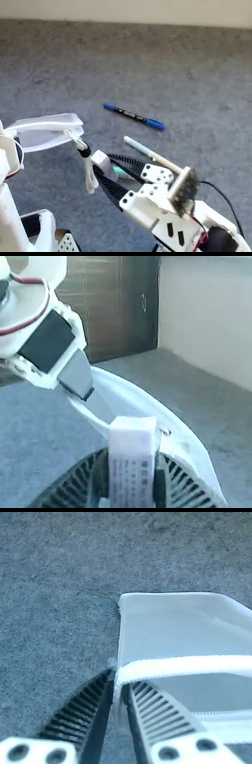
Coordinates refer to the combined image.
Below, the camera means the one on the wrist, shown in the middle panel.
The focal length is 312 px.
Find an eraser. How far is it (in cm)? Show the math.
Position in the image: (132, 485)
Edge pixels: (109, 490), (153, 490)
Span in the image = 153 − 109 = 44 px
Physical span ≈ 1.6 cm
Distance from the camera = focal length × physical span / span in the image = 312 × 1.6 / 44 = 11.3 cm
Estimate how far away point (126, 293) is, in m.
0.773
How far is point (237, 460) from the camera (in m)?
0.440
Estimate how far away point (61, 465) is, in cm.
42.2
